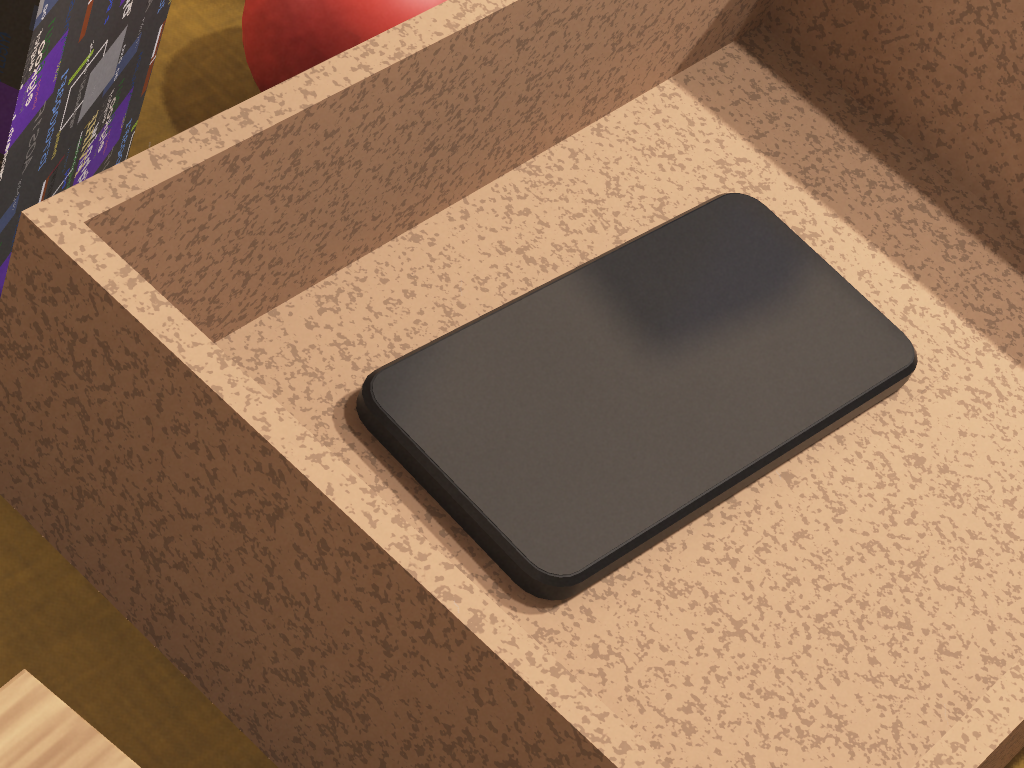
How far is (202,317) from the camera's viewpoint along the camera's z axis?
55.5 centimetres

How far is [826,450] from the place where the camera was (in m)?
0.609

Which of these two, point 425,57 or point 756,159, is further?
point 756,159

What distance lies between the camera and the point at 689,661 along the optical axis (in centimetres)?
55.2

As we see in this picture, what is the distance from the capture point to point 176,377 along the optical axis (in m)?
0.468

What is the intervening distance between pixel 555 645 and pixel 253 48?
169mm

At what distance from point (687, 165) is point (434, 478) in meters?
0.150

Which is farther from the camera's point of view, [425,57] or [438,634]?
[425,57]

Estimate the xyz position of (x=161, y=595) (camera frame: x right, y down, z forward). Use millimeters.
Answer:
(-71, 43, 503)

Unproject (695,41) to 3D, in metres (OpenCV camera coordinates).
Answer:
(0.050, -0.094, 0.683)

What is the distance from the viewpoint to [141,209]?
0.496 m

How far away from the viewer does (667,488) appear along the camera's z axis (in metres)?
0.573

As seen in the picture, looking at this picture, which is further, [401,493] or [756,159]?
[756,159]

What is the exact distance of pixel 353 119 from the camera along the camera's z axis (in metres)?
0.544

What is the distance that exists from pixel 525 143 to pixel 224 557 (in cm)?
18.9

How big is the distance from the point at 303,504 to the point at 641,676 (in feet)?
0.378

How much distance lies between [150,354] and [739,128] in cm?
25.7

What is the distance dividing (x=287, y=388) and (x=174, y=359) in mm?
102

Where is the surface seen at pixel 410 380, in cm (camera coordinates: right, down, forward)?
(-2.3, -0.1, 57.0)

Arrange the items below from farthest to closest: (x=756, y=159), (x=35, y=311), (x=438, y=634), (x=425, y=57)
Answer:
(x=756, y=159), (x=425, y=57), (x=35, y=311), (x=438, y=634)

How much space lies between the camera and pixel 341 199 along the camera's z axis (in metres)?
0.569

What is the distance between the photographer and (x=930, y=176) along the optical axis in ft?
2.281

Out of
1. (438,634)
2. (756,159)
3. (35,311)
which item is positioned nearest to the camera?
(438,634)
